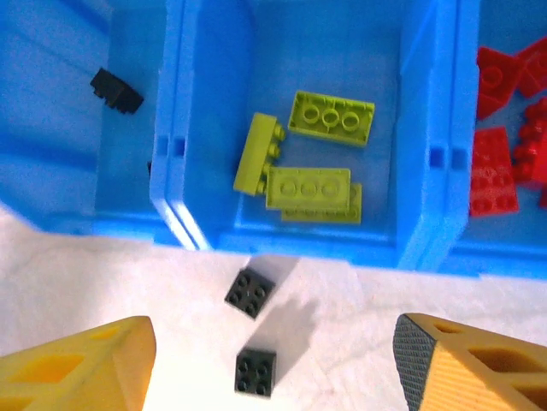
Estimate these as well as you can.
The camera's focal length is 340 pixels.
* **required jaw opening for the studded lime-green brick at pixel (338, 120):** 35 millimetres.
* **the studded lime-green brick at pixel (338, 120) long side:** 66 millimetres.
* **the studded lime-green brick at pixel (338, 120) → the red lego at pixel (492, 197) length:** 127 millimetres.
